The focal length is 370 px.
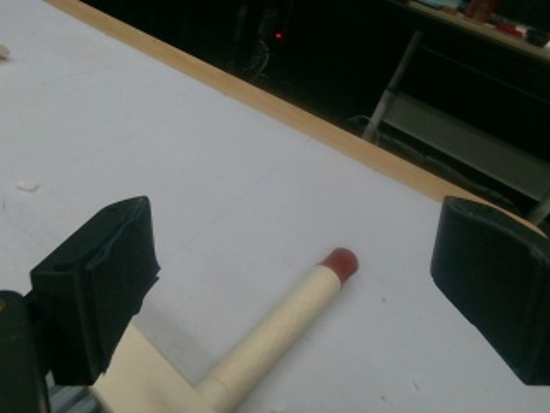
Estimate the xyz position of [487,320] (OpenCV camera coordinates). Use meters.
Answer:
(0.046, 0.025, 0.082)

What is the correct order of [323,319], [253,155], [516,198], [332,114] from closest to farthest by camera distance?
[323,319]
[253,155]
[516,198]
[332,114]

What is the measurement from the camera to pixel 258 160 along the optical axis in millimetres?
359

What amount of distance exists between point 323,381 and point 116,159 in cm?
23.0

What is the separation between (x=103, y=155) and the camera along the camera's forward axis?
30.5 cm

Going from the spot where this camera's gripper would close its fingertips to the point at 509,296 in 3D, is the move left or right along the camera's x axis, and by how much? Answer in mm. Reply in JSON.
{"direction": "right", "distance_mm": 41}

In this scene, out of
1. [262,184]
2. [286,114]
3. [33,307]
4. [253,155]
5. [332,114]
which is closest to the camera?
[33,307]

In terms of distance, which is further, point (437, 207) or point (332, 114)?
point (332, 114)

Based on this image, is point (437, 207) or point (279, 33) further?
point (279, 33)

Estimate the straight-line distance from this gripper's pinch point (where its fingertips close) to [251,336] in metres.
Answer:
0.119

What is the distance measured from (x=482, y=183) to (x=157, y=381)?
1.661 metres

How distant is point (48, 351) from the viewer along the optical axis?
64 millimetres

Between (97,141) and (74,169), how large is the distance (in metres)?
0.042

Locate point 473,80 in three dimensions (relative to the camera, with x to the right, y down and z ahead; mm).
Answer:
(729, -465, 1387)

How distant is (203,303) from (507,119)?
1522mm

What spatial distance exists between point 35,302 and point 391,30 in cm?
168.2

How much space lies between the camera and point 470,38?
0.947 m

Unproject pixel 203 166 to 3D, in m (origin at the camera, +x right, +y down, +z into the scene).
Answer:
(-0.063, -0.036, 0.330)

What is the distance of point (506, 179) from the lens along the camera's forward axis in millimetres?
1495

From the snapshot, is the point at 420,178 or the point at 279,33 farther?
the point at 279,33

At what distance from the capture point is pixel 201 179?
1.035ft

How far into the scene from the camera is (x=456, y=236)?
9.0 cm

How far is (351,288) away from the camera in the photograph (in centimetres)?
26.9

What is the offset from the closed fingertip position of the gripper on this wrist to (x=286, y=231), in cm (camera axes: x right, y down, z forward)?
(0.3, 1.3, 18.2)

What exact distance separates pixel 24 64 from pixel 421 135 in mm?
1502

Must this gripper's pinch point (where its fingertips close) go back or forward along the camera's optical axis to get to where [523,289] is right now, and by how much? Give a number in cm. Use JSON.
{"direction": "back", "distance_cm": 4.0}

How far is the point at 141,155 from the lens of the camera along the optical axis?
12.52 inches
